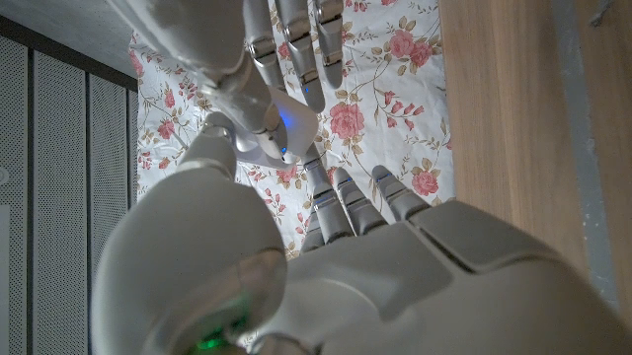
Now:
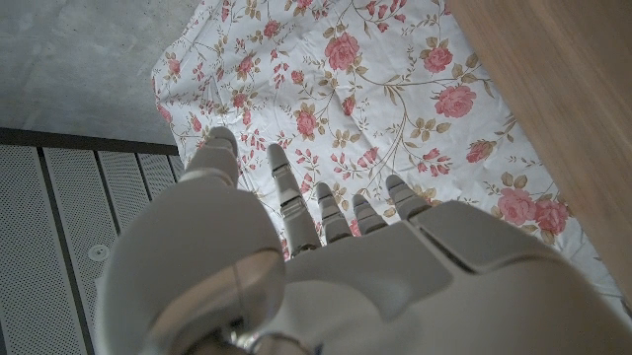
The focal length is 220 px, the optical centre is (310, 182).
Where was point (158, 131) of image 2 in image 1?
[124, 60]
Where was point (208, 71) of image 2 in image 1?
hidden
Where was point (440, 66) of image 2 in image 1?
[424, 191]
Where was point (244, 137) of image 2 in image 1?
hidden
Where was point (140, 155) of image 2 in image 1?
[92, 77]
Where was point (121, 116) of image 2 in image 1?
[82, 27]
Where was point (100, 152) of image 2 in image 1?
[38, 53]
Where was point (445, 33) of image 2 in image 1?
[440, 164]
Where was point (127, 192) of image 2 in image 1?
[60, 115]
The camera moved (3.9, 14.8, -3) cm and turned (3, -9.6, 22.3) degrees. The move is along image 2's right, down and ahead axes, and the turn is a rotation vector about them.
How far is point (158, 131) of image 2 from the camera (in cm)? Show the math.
In image 1: (124, 60)
Lens distortion: small, but non-square pixels can throw off triangulation
Estimated depth ~ 144.3 cm
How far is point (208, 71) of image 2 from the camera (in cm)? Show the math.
In image 1: hidden, so can't triangulate
Estimated depth ~ 76.3 cm
